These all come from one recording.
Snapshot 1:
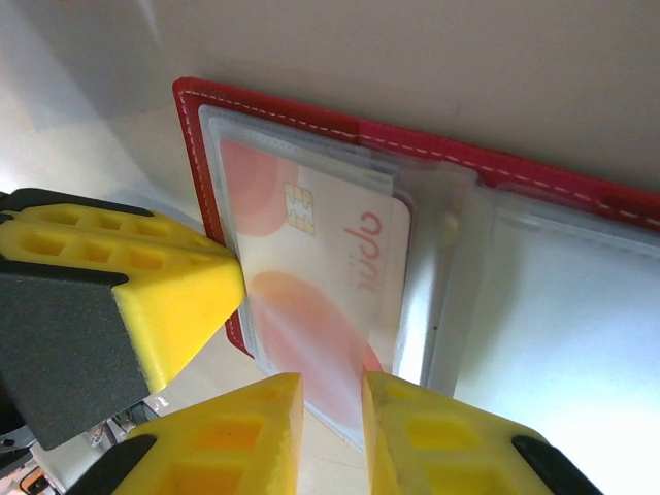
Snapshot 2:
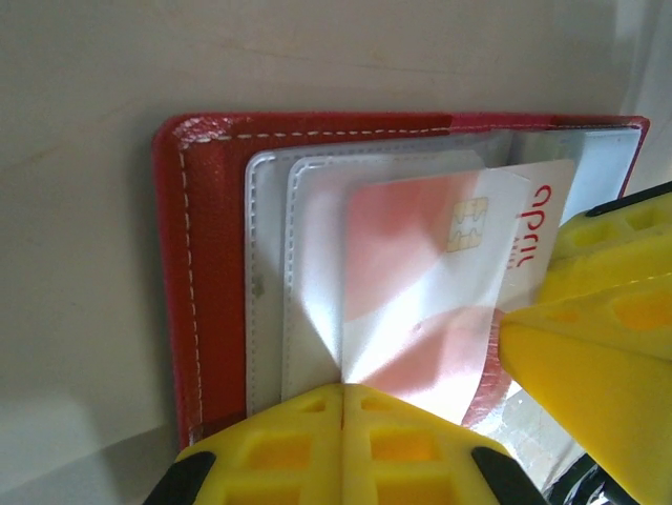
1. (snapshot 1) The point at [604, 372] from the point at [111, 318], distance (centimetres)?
approx. 10.4 cm
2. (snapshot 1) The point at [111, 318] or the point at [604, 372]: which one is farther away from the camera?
the point at [111, 318]
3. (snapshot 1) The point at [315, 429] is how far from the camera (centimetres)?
approx. 16.3 cm
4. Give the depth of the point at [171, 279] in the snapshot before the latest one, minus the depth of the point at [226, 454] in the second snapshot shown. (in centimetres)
4.0 cm
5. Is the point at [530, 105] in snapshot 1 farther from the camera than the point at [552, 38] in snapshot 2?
no
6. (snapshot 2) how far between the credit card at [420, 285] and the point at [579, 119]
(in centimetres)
approx. 7.4 cm
